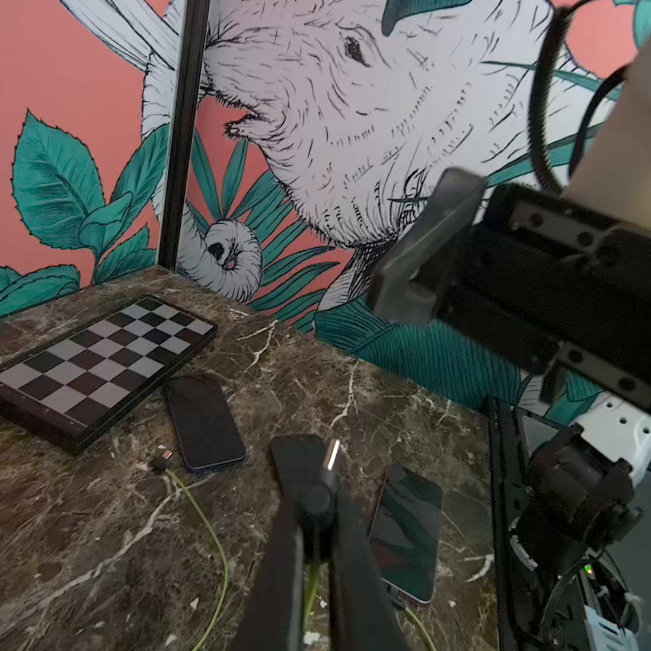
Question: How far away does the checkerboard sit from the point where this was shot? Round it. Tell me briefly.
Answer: 46 cm.

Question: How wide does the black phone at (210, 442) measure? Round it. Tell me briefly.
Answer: roughly 7 cm

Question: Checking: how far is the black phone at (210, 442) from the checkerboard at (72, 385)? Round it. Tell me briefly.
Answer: Estimated: 17 cm.

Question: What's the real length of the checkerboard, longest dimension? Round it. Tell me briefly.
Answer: Roughly 28 cm.

